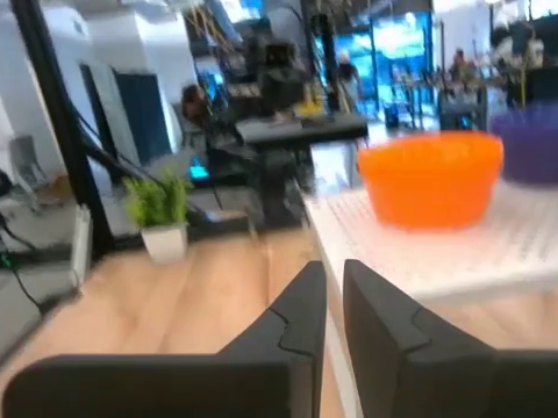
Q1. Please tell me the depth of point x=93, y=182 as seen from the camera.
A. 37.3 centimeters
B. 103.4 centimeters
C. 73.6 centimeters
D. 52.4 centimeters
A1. C

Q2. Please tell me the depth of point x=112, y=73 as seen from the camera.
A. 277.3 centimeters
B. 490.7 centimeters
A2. B

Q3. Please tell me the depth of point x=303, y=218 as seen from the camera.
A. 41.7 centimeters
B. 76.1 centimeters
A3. B

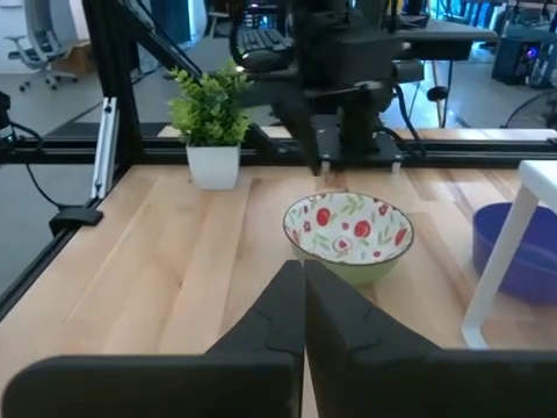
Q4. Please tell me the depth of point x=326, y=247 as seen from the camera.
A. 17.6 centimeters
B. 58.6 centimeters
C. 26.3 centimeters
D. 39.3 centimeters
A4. D

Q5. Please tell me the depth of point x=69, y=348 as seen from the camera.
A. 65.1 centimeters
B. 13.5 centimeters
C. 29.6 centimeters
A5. C

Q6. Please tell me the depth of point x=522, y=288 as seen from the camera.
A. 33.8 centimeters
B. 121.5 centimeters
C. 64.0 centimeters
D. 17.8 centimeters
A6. A

